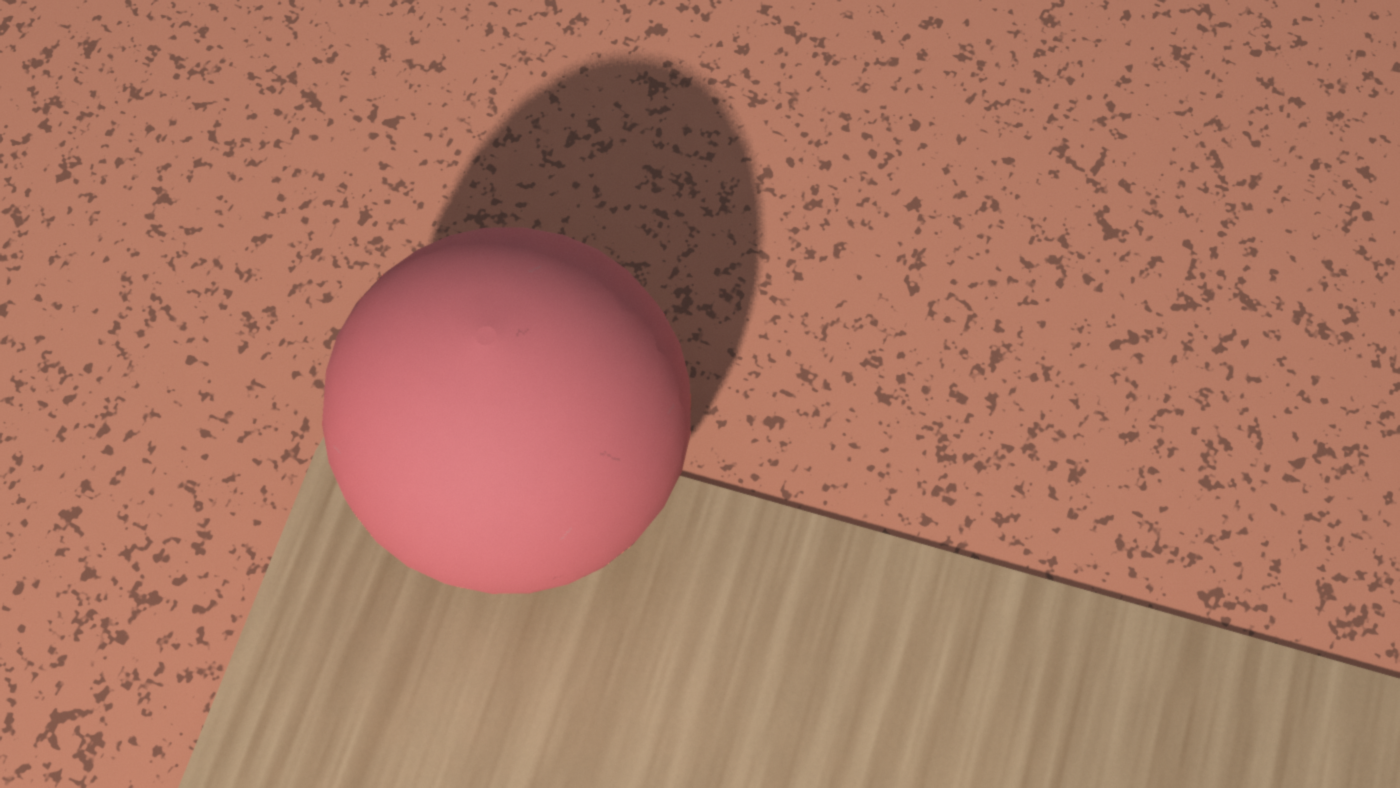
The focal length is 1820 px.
**Question:** I need to know which is nearer the camera, the ball at pixel [506, 410] or the spot at pixel [454, 228].
**Answer:** the ball at pixel [506, 410]

**Question:** Estimate depth: the spot at pixel [225, 701].
**Answer:** approx. 29.5 centimetres

**Question:** Find the distance between the spot at pixel [989, 524] and the ball at pixel [506, 410].
**Answer:** approx. 9.3 centimetres

